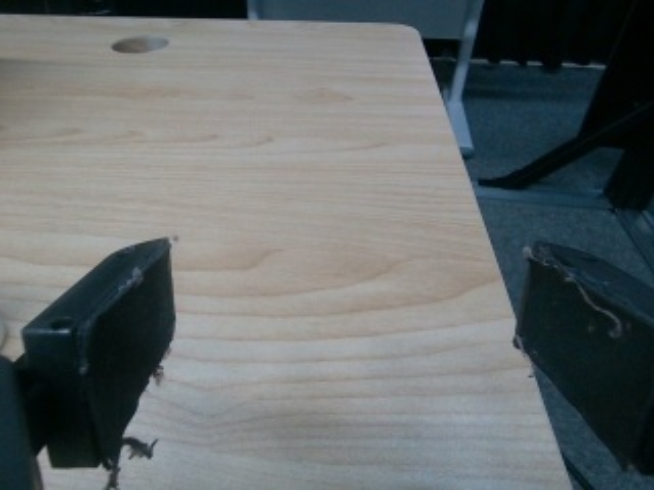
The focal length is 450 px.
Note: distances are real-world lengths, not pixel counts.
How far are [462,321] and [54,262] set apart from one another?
0.536 feet

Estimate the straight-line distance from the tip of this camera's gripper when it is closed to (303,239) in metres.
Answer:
0.082

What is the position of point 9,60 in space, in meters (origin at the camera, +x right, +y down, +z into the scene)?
(-0.261, -0.152, 0.347)

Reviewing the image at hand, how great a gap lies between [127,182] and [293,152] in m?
0.090

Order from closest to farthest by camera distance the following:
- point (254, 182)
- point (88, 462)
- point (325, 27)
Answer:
point (88, 462), point (254, 182), point (325, 27)

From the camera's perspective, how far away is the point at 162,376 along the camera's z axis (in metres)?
0.140

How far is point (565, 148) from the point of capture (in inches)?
45.76

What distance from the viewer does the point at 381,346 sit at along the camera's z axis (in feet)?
0.504

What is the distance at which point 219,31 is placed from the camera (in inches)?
16.38

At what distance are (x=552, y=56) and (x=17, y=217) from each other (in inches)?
79.24

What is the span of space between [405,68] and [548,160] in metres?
0.985

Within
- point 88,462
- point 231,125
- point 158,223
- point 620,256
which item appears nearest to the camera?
point 88,462

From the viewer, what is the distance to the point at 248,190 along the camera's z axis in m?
0.220

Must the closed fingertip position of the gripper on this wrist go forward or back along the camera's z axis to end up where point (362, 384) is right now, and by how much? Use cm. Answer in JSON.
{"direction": "forward", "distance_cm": 2.9}

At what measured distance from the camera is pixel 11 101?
291 mm

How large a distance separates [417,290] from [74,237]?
14.8 centimetres

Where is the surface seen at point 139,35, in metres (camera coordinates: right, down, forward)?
(-0.175, -0.196, 0.403)

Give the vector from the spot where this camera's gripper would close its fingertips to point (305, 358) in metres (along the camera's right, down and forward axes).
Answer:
(-0.010, 0.031, 0.035)

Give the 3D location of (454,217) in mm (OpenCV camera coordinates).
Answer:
(59, -13, 210)

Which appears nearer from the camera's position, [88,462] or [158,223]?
[88,462]

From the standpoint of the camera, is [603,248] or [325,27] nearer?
[325,27]

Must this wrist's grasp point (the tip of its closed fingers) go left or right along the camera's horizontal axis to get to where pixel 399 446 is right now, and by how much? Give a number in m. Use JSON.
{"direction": "right", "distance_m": 0.018}

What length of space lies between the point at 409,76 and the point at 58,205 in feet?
0.849

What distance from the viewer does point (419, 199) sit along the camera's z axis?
0.724 feet

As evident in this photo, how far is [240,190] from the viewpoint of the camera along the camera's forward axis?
0.220 meters

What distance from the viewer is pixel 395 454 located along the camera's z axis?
4.96 inches

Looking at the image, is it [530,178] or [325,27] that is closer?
[325,27]
